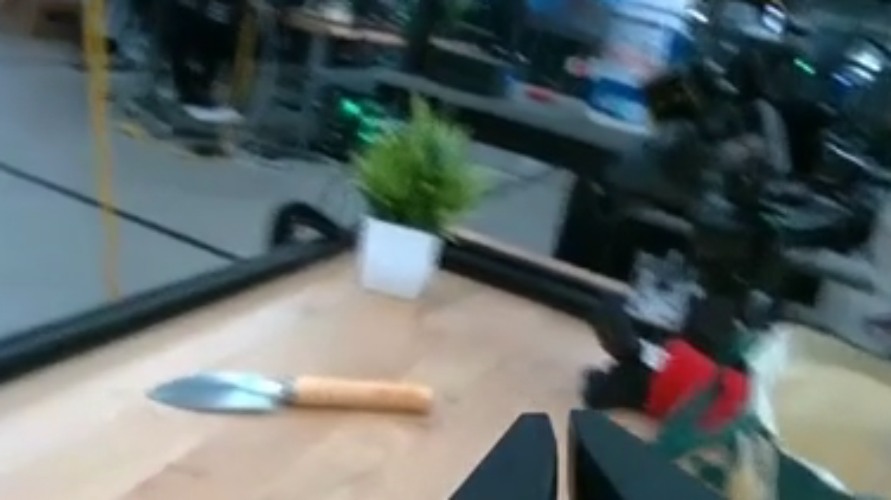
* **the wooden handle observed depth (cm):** 48
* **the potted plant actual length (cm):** 16
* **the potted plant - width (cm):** 10
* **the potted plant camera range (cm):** 66
